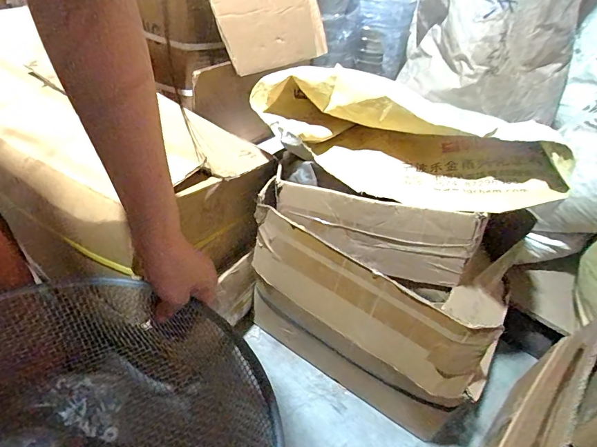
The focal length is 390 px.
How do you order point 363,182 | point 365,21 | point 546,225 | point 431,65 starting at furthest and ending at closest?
point 365,21
point 431,65
point 546,225
point 363,182

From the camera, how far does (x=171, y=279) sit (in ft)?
1.296

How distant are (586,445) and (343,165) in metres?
0.466

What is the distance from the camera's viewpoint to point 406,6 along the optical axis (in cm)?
116.7

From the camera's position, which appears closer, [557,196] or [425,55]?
[557,196]

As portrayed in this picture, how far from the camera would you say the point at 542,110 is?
884 mm

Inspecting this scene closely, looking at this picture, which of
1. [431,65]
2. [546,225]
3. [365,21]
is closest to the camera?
[546,225]

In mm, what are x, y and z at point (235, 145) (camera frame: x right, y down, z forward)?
(-105, -130, 644)

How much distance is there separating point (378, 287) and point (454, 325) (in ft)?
0.331

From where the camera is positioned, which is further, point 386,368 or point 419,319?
point 386,368

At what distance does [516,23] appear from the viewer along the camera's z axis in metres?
0.706

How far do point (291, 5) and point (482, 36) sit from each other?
0.368 metres

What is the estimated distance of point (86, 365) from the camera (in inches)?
18.71

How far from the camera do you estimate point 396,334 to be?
0.527 m

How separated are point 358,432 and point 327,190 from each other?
1.349 feet

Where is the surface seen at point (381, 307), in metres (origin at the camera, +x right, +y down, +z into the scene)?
(0.112, 0.113, 0.523)

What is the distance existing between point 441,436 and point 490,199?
413 mm

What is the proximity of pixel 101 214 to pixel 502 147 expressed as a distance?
54.3 centimetres

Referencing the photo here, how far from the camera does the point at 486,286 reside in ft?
1.974

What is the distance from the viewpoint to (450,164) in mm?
571

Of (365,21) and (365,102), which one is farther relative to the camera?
(365,21)

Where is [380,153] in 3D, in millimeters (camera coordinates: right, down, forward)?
(130, -111, 615)

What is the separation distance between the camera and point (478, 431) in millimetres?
666
